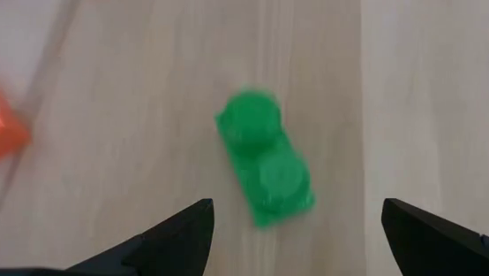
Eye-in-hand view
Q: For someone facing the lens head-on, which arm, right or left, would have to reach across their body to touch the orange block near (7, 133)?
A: Left.
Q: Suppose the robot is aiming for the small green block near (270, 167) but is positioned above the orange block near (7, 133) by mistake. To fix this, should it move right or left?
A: Right.
